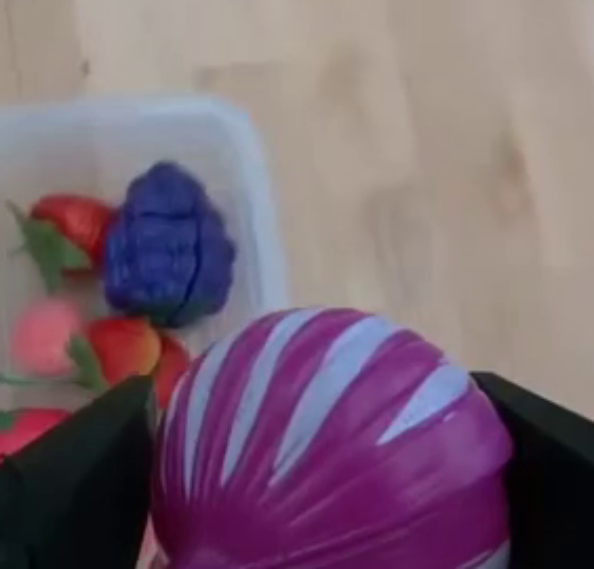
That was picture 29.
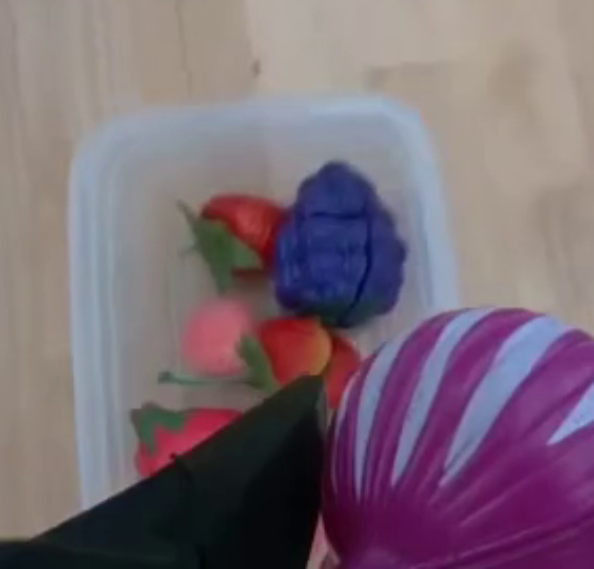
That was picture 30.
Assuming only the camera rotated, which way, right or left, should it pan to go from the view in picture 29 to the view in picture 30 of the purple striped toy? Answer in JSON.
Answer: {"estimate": "left"}
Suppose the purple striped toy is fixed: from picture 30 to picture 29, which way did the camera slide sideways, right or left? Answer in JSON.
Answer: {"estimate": "right"}
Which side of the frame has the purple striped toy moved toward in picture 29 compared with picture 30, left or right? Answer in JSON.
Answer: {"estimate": "left"}
